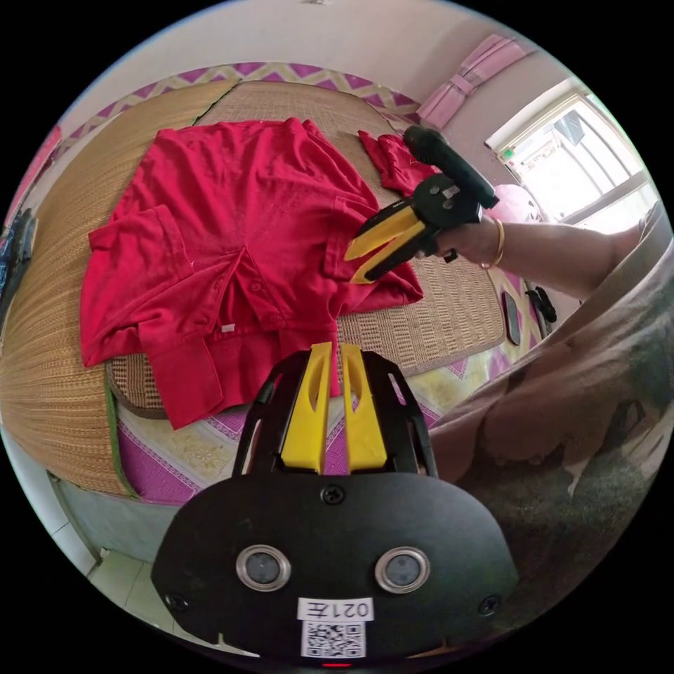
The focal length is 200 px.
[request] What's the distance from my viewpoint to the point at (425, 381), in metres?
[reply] roughly 0.31 m
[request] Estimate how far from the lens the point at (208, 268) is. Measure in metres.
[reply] roughly 0.21 m
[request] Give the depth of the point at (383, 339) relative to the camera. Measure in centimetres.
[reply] roughly 30 cm
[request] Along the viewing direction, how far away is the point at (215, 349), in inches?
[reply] roughly 8 in
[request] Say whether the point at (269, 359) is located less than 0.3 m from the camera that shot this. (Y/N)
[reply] Y
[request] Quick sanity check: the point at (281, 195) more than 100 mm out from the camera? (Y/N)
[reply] Y
